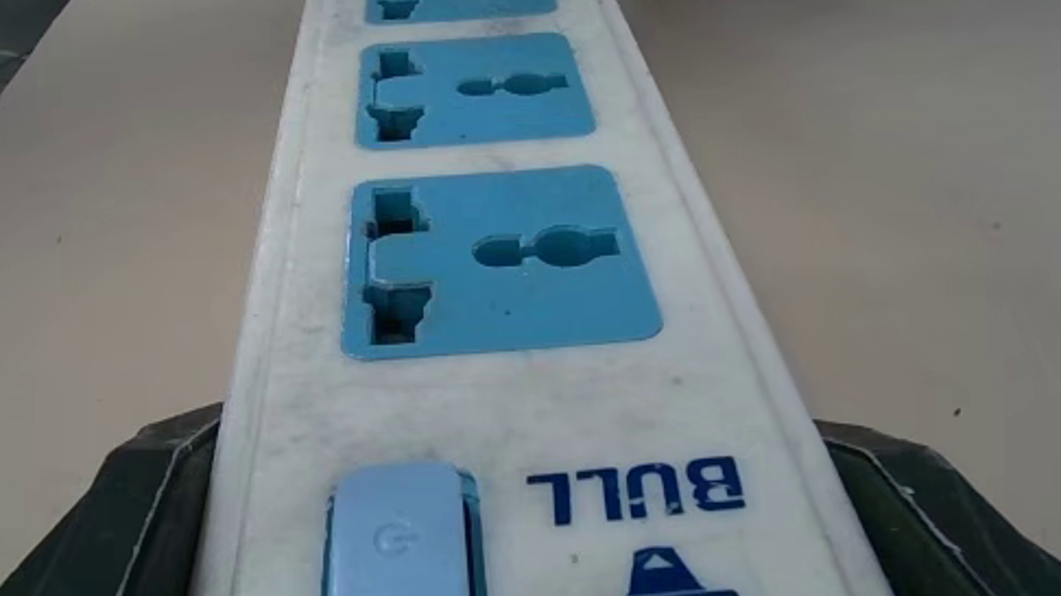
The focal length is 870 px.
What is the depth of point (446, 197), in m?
0.103
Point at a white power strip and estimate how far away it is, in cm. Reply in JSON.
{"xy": [487, 376], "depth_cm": 8.0}
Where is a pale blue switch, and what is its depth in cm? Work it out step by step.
Position in the image: (398, 566)
Edges: (328, 570), (468, 570)
Size in pixels = 468 - 328 = 140 px
True size ~ 1.0 cm
Depth = focal length * true size / size in pixels = 870 * 1.0 / 140 = 6.2 cm
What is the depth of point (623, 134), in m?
0.112
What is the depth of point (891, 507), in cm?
7.1
